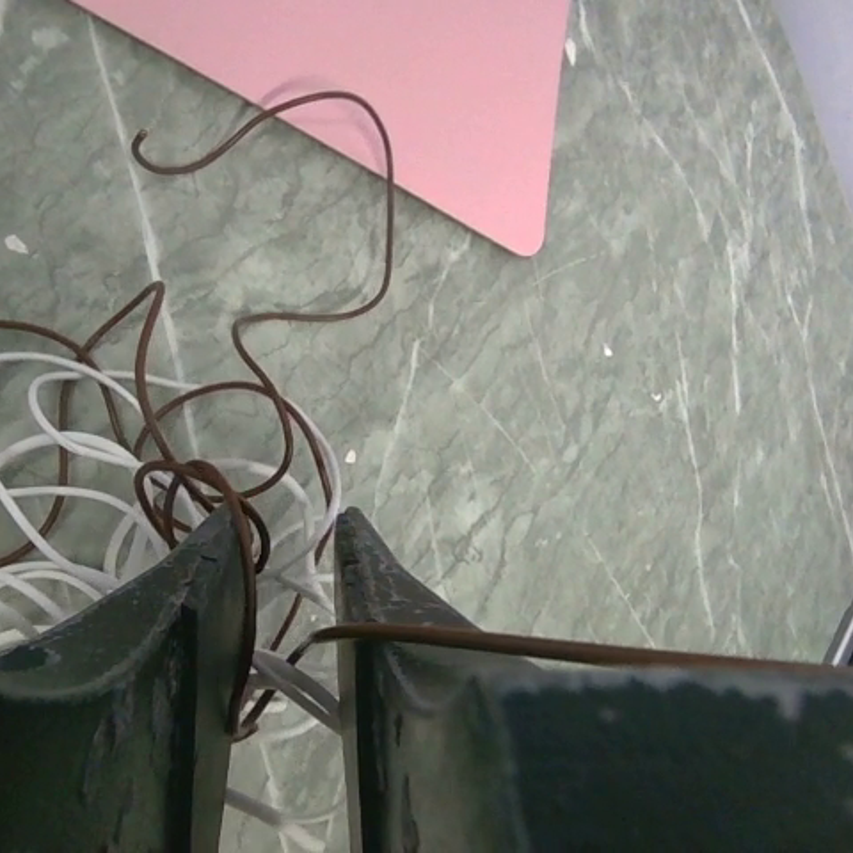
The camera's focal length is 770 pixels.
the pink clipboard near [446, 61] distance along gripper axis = 187 mm
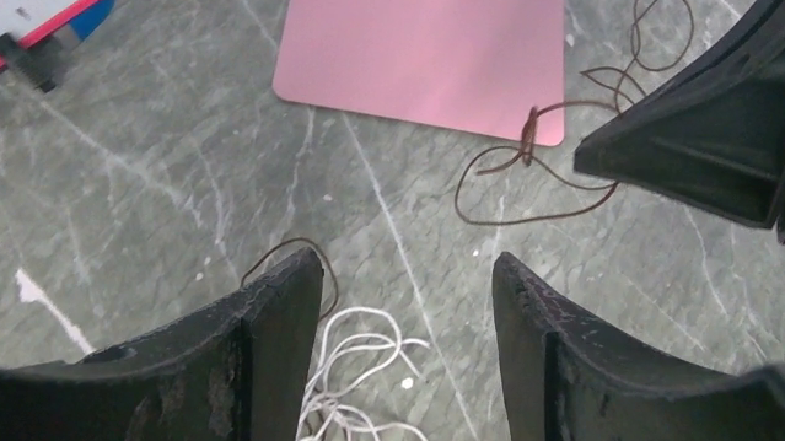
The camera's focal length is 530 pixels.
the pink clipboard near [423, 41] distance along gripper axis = 268 mm
